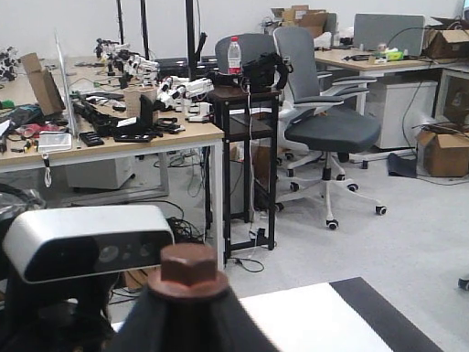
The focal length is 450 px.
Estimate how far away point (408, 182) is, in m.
2.97
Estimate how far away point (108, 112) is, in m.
2.14
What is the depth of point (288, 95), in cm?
239.5
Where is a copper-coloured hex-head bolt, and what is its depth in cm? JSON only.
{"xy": [188, 274], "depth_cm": 9.9}
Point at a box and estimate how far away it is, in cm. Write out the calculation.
Position in the image: (442, 153)
Edges: (442, 177), (447, 133)
Span in the image = sqrt((447 - 442)**2 + (177 - 133)**2) = 44 px
Actual span ~ 28.4 cm
Distance = focal length * actual span / span in the image = 450 * 28.4 / 44 = 290.5 cm
